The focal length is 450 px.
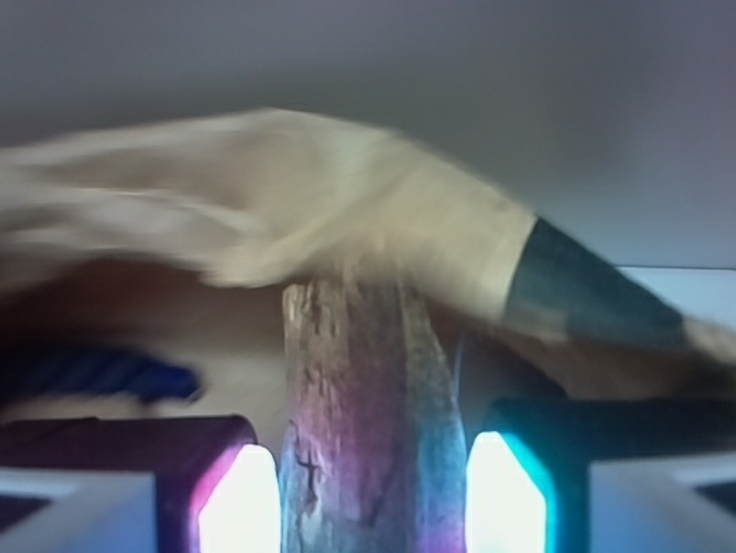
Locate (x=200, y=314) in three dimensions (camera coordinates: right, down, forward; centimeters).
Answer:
(-5.9, 1.3, 15.5)

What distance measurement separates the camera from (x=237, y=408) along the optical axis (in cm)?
15.3

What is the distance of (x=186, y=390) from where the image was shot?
148mm

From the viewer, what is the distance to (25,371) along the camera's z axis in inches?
5.44

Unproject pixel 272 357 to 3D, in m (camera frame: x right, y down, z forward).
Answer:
(-0.033, 0.029, 0.157)

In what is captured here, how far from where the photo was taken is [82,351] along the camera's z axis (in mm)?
141

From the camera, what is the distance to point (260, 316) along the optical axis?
159 millimetres

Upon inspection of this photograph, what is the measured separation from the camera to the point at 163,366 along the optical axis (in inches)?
5.79

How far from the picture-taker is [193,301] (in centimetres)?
15.5

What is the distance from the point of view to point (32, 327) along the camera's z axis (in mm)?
141

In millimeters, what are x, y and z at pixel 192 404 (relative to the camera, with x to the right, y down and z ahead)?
(-60, 44, 151)

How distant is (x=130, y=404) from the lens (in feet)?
0.477
